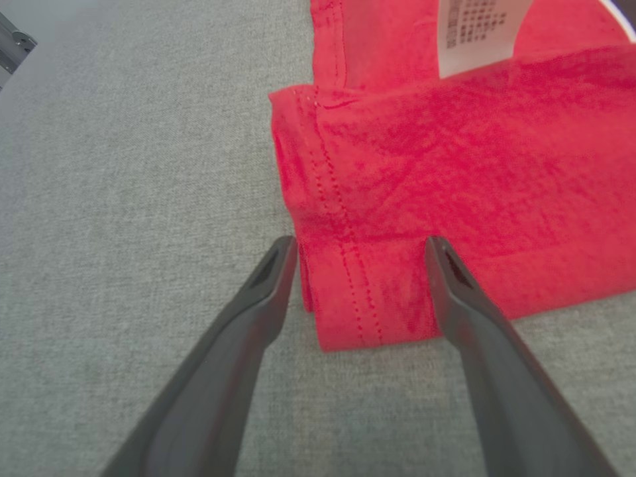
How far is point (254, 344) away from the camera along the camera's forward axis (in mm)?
76

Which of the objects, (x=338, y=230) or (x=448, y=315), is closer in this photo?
(x=448, y=315)

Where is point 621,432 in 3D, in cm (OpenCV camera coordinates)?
(8.1, 5.2, 7.6)

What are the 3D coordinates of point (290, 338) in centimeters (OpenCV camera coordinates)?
(-0.9, 3.3, 10.9)

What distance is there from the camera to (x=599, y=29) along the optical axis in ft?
0.38

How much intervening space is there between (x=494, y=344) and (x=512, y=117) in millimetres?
81

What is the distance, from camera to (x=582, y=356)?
0.08m

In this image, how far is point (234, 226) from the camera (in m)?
0.13

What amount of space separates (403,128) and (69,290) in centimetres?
14.9

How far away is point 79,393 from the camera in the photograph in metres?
0.12

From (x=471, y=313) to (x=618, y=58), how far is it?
0.11m

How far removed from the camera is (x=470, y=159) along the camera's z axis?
0.10m

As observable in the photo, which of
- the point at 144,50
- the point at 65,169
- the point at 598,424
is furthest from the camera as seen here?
the point at 144,50

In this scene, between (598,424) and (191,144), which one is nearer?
(598,424)

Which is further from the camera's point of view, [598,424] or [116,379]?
[116,379]

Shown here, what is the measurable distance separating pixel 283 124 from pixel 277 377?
86mm

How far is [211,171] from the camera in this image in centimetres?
14.5

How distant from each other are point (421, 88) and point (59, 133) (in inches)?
8.04

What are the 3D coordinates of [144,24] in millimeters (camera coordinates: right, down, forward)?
(-120, -148, 226)

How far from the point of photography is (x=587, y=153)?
0.312ft

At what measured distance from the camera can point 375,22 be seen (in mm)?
149

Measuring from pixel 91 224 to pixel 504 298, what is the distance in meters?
0.17

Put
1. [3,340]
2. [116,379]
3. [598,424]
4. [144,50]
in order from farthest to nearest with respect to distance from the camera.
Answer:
[144,50], [3,340], [116,379], [598,424]
